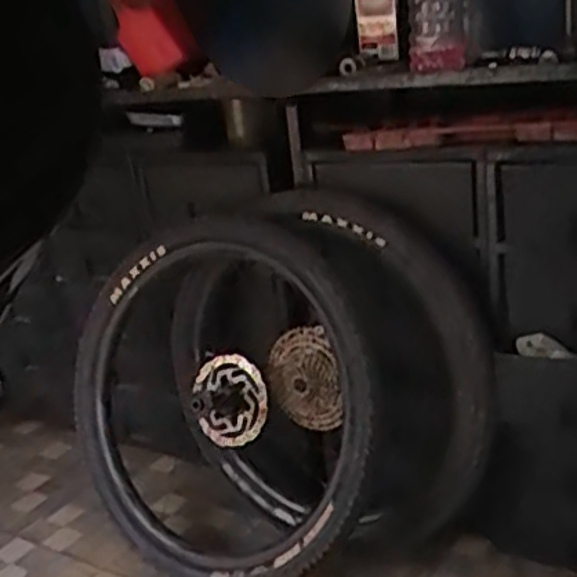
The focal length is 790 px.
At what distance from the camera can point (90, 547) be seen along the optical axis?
5.291ft

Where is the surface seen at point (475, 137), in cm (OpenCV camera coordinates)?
(29.3, -23.7, 122.5)

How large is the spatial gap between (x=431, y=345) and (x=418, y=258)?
0.14 meters

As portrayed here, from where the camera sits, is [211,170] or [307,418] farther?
[211,170]

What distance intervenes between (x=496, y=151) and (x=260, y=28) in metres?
0.72

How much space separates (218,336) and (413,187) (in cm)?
51.3

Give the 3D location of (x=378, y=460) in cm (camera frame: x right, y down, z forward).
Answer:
(16.4, 31.2, 142.3)

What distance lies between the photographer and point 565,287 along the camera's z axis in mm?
1167

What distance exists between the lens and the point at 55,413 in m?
2.10

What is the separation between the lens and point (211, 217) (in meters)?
1.54

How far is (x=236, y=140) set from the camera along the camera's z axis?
1.58m

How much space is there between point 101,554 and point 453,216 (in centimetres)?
97.1

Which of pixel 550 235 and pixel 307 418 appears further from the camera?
pixel 307 418

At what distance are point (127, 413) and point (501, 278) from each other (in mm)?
1025

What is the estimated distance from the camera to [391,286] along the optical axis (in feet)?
4.35

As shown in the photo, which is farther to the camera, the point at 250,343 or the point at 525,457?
the point at 250,343

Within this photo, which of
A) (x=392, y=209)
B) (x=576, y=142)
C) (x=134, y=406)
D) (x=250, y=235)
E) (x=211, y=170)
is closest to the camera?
(x=576, y=142)

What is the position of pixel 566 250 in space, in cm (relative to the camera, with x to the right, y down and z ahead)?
(40.9, -5.6, 114.2)

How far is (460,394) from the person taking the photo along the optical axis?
1.24 m

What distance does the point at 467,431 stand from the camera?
1250mm

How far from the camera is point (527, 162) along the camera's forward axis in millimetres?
1164

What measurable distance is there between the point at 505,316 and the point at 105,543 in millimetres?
933

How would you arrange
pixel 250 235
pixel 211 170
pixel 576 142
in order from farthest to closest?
1. pixel 211 170
2. pixel 250 235
3. pixel 576 142
